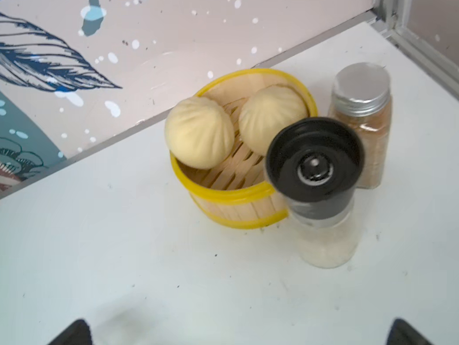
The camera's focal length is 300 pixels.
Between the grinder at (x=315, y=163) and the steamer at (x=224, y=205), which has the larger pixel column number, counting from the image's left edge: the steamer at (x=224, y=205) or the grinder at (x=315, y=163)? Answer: The grinder.
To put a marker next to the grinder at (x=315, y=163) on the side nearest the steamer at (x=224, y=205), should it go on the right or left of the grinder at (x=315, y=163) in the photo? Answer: Left.
